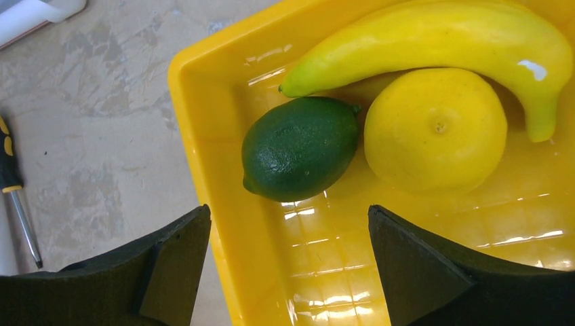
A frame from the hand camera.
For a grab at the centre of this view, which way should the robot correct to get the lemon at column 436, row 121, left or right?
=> Right
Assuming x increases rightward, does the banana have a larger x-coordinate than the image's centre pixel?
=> Yes
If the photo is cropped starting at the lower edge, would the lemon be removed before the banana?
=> Yes
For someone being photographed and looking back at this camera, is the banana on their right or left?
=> Left
